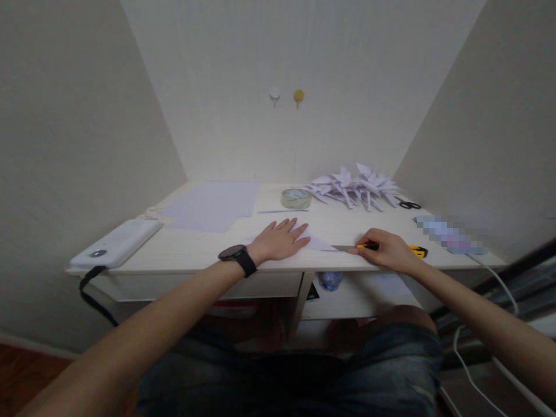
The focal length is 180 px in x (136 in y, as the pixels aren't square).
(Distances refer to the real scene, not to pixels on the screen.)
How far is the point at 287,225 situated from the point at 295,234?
0.159 feet

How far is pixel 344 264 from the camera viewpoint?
0.335m

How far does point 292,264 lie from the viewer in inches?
13.27

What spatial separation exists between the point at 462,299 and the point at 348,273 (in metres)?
0.388

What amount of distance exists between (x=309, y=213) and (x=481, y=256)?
381 millimetres

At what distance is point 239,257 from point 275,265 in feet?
0.278

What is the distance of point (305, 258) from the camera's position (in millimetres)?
347

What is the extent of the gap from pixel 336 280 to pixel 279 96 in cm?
77.1

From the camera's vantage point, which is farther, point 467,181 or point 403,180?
point 403,180

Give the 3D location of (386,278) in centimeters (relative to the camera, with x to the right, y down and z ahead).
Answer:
(37.1, 32.1, 59.6)

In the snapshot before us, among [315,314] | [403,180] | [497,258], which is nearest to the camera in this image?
[497,258]

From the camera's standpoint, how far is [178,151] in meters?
0.624

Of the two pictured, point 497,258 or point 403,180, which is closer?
point 497,258

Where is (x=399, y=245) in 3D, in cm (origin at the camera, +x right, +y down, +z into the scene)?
(21.5, 8.7, 30.8)

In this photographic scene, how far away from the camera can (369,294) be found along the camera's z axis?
1.859 feet

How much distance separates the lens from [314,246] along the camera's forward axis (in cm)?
37.6

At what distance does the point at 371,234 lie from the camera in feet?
1.133

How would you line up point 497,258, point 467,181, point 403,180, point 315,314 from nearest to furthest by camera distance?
point 497,258 < point 467,181 < point 315,314 < point 403,180

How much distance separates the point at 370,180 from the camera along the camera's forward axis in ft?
1.836

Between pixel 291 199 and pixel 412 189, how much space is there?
0.420m

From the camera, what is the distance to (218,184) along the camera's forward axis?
2.198 feet

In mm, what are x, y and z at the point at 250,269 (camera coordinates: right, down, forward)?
(-44, 131, 295)
